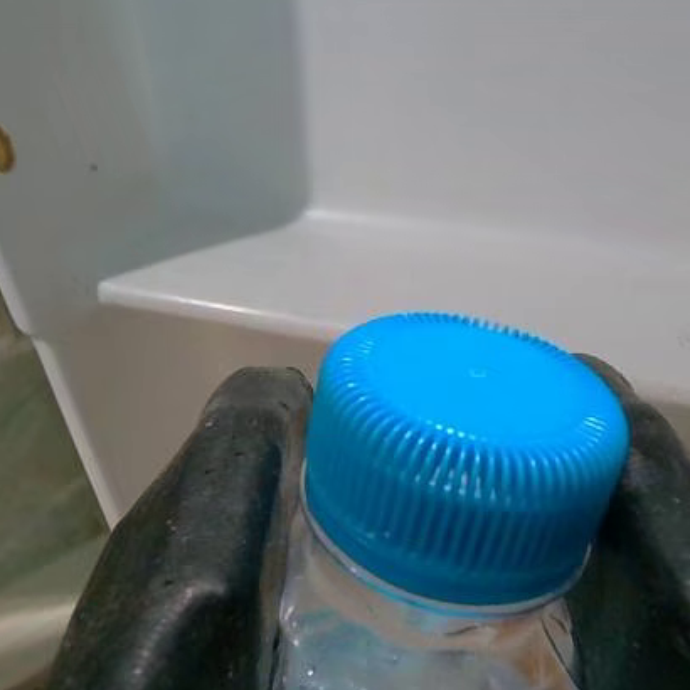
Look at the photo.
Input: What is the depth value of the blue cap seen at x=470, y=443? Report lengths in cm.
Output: 6.0 cm.
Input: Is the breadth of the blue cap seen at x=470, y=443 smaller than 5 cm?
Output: Yes.
